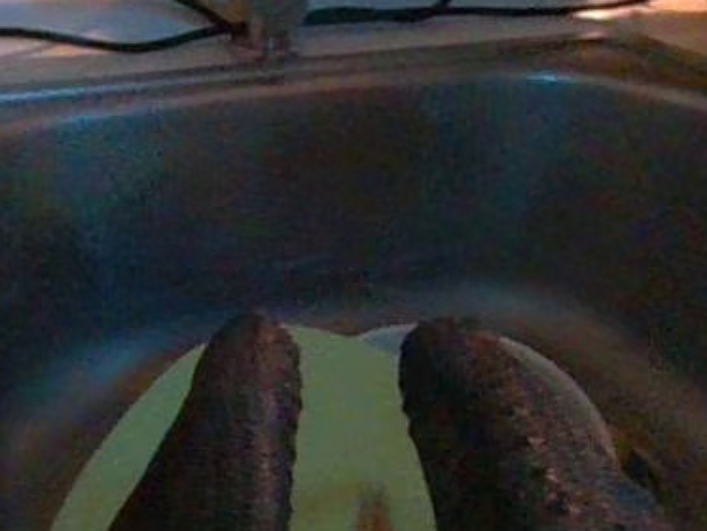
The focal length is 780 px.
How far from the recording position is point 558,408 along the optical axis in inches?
2.98

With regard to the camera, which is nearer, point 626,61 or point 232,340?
point 232,340

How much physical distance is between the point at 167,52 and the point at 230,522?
0.440 m

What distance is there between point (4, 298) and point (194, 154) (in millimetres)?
130

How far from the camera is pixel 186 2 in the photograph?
474 mm

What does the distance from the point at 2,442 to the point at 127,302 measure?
4.28 inches

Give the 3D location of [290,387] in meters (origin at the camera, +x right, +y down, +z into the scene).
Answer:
(-0.007, 0.014, 0.085)

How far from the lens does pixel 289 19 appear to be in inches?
17.85

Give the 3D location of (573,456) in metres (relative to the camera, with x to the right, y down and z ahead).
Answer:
(0.019, 0.017, 0.069)

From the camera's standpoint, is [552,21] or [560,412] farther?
[552,21]

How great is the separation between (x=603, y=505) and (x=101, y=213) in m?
0.393

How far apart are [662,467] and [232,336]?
441 mm

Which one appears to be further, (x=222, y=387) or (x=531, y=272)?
(x=531, y=272)

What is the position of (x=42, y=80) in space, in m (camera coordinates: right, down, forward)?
(-0.172, -0.102, 0.415)

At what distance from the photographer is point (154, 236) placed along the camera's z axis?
44.2 centimetres

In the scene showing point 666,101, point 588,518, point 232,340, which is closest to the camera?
point 588,518

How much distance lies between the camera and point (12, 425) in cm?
38.6

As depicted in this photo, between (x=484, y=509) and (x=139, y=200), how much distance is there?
0.386m

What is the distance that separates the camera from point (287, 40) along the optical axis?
46.8cm

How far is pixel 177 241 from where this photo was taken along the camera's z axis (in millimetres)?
452

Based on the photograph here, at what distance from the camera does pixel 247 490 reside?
0.066 m

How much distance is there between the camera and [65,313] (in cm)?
42.2

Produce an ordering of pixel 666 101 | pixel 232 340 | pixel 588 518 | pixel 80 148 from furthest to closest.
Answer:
pixel 666 101 → pixel 80 148 → pixel 232 340 → pixel 588 518
